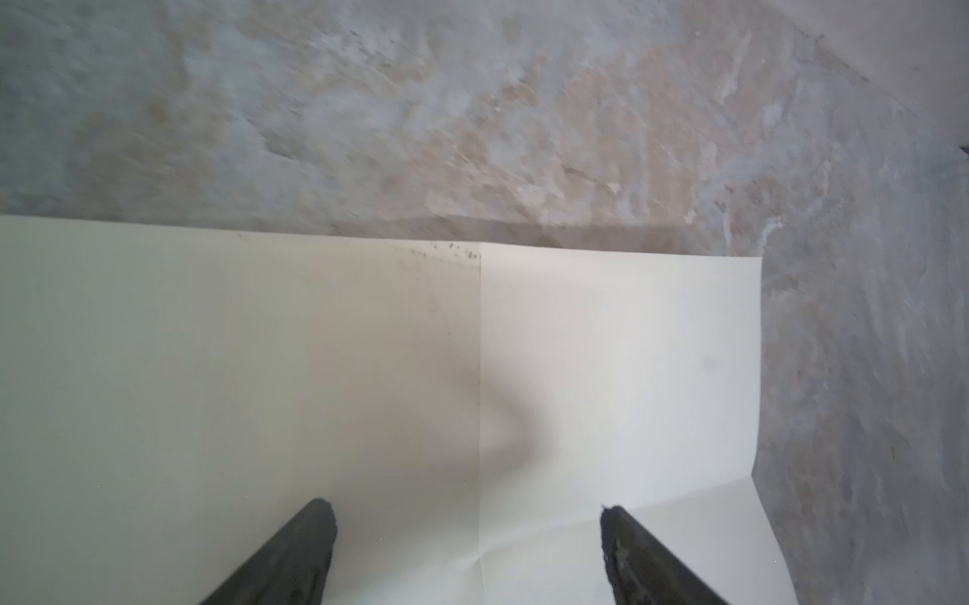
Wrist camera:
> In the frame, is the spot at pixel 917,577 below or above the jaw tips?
Below.
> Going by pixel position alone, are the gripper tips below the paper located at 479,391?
Yes.
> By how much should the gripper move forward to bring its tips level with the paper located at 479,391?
Approximately 3.5 cm.
